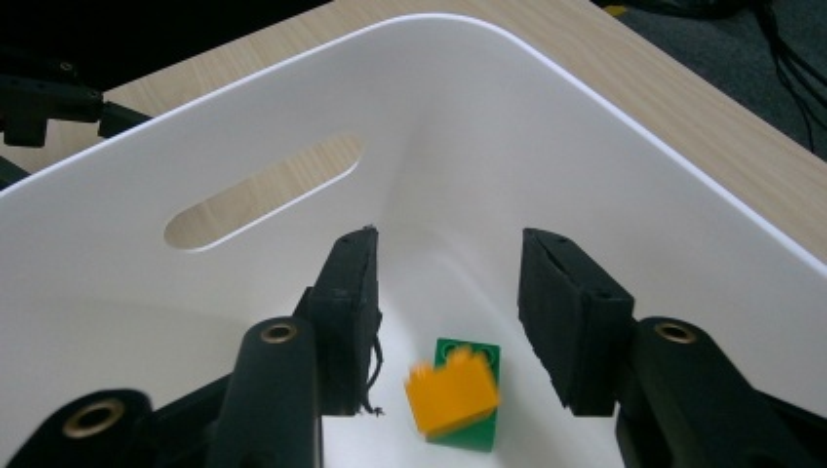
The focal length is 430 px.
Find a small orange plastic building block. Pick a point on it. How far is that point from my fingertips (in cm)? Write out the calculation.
Where the fingertips would meet: at (446, 258), depth ≈ 11.2 cm
Small orange plastic building block: at (451, 390), depth ≈ 19.1 cm
Forward = object depth - fingertip depth = 19.1 - 11.2 = 7.9 cm
Right of the fingertips ≈ 0.9 cm
Down from the fingertips ≈ 6.5 cm
Total distance = √(forward² + right² + down²) = √(7.9² + 0.9² + 6.5²) = 10.3 cm
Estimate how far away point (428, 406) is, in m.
0.19
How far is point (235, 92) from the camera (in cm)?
12.9
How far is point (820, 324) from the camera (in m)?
0.10
